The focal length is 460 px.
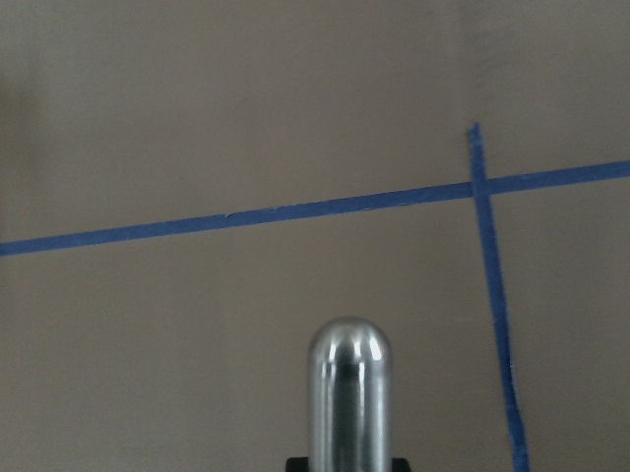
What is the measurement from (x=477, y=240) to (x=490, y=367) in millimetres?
81

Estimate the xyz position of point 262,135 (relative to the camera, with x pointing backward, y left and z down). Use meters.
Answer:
(-0.318, 0.037, -0.072)

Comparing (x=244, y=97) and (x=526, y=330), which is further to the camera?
(x=244, y=97)

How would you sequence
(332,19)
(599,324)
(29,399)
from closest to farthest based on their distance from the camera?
(599,324) < (332,19) < (29,399)

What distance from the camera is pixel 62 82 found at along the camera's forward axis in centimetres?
34.2

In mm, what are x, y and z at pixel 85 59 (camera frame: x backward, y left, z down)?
(-340, 171, -134)

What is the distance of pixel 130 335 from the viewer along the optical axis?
0.328m

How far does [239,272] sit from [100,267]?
0.105 m

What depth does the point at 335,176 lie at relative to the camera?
1.017 ft

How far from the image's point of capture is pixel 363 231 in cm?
30.6

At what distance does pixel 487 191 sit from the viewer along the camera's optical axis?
29.4 centimetres

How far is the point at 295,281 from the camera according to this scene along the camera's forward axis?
1.021 ft

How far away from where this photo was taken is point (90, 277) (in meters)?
0.334

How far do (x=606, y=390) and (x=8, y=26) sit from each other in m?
0.495

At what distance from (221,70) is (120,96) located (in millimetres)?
79

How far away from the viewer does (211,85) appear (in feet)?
1.066

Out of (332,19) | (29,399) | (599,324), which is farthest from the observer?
(29,399)

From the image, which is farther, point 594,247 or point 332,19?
point 332,19

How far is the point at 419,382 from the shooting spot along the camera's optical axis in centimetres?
29.7

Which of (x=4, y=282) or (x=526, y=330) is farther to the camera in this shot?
(x=4, y=282)

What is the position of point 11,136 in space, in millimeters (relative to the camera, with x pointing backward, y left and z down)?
(-347, 231, -78)

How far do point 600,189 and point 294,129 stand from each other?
7.87 inches

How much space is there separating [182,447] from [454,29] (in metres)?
0.340
